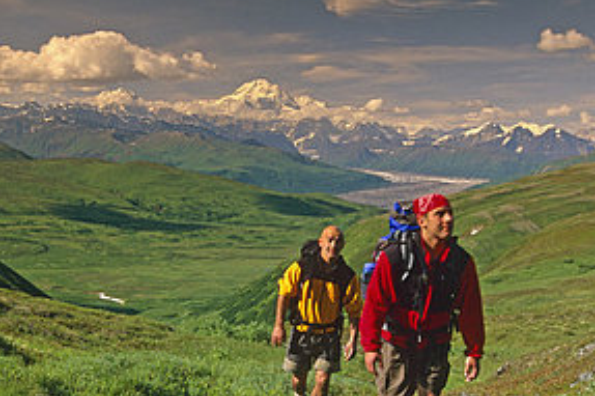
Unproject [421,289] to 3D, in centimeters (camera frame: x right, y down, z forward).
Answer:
(177, 135, 849)

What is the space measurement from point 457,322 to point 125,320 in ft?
127

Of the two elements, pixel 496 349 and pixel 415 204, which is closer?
pixel 415 204

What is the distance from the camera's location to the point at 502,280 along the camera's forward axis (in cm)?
6556

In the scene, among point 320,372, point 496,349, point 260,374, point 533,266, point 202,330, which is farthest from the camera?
point 533,266

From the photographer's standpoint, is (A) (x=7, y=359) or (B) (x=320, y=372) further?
(A) (x=7, y=359)

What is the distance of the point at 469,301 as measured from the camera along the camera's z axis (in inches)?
346

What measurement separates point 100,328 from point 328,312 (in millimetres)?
26819

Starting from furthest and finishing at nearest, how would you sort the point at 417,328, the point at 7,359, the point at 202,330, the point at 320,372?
the point at 202,330 → the point at 7,359 → the point at 320,372 → the point at 417,328

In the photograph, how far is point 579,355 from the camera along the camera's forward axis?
918 inches

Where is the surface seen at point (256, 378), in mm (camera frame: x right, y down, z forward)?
(-1333, 5743, 18019)

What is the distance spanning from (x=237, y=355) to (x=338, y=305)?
22.1m

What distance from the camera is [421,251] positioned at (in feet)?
28.0

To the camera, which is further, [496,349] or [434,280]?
[496,349]

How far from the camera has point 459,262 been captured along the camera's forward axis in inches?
343

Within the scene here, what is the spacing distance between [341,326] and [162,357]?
11.8m

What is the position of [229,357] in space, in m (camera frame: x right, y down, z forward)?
(-3.62, 8.45, 29.88)

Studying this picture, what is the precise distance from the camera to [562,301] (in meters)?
44.0

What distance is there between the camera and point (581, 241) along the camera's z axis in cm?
7924

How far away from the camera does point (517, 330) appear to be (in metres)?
35.9

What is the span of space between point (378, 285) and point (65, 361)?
13503 millimetres

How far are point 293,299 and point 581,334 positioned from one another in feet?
82.5

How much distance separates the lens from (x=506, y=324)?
38.2 m
